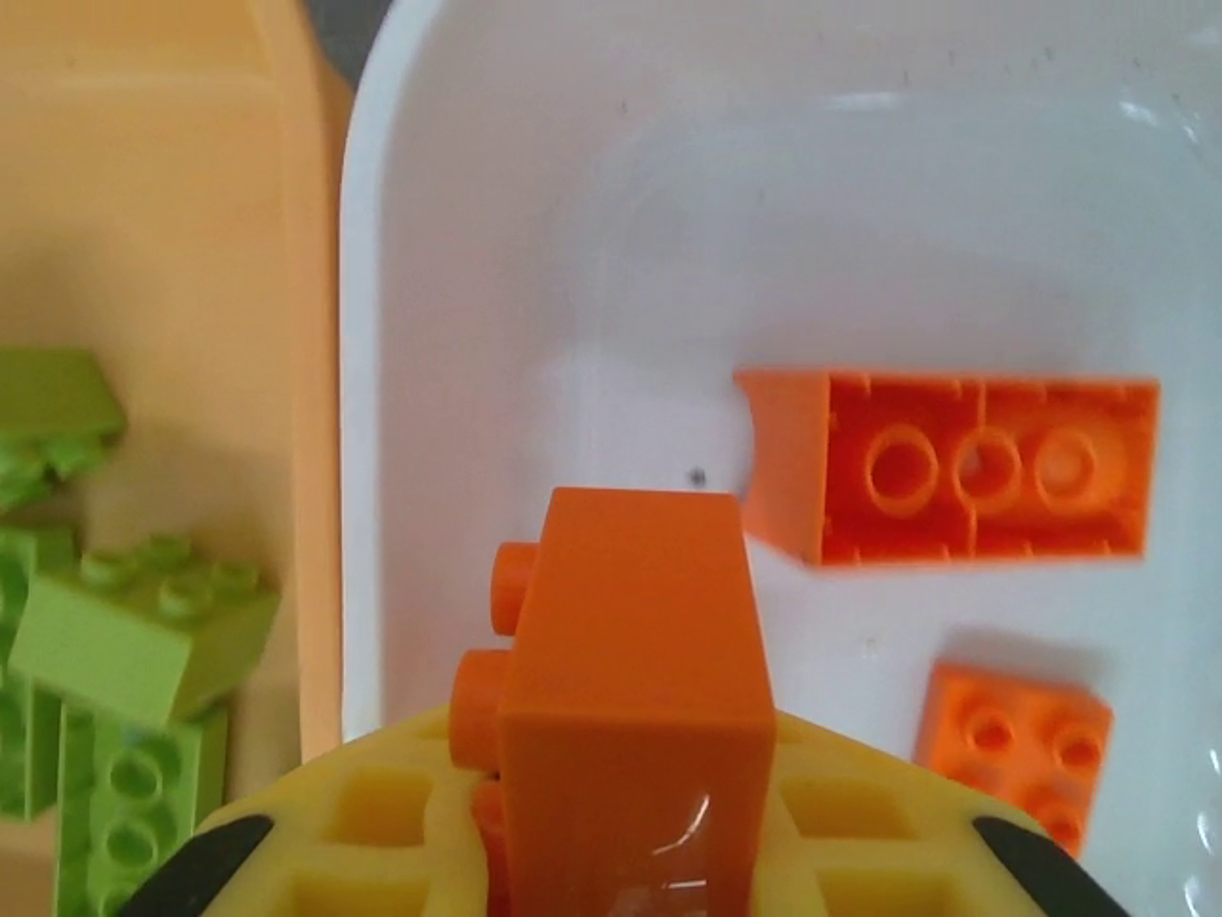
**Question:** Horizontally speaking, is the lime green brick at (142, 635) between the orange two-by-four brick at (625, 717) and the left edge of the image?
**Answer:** Yes

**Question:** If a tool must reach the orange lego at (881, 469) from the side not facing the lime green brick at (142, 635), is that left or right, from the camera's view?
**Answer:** Right

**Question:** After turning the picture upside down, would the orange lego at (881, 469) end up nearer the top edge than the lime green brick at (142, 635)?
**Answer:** No

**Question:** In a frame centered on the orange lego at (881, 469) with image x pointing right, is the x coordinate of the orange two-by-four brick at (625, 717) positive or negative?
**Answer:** Negative

